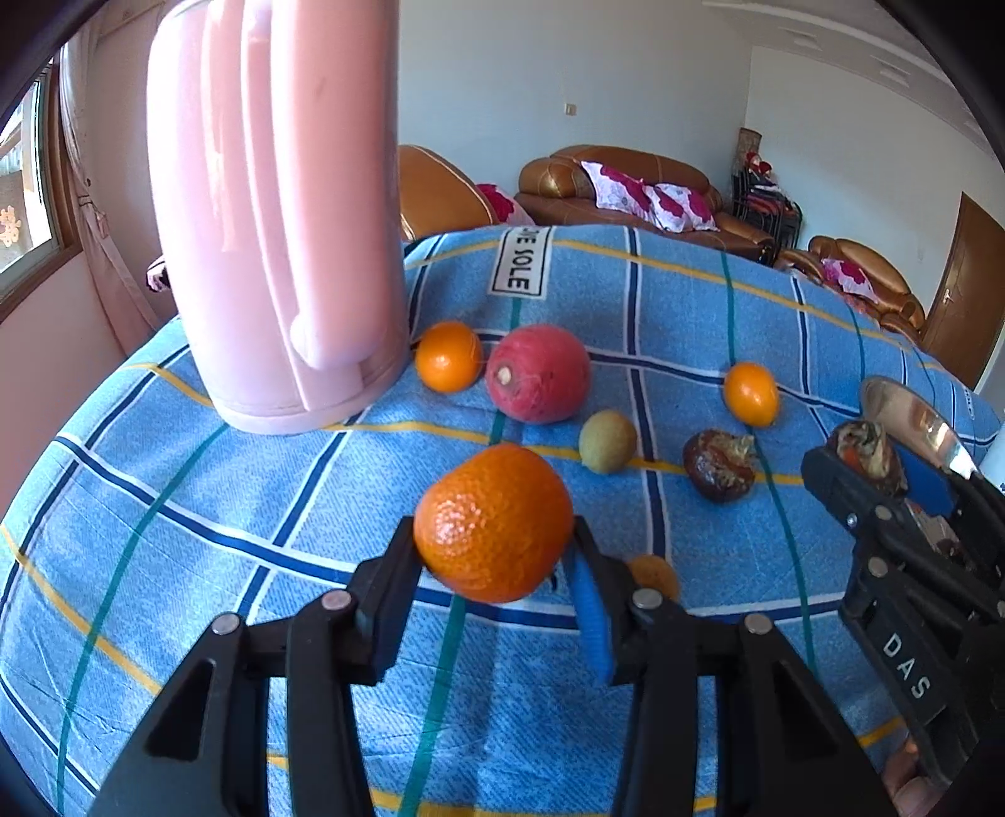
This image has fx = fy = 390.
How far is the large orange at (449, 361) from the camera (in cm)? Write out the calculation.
Real size ≈ 3.8 cm
Edges: (449, 321), (449, 392)
Apparent size = 392 - 321 = 71 px
Depth = focal length × real size / apparent size = 390 × 3.8 / 71 = 20.9 cm
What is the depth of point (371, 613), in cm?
7.1
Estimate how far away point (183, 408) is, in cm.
18.1
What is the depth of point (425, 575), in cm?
13.0
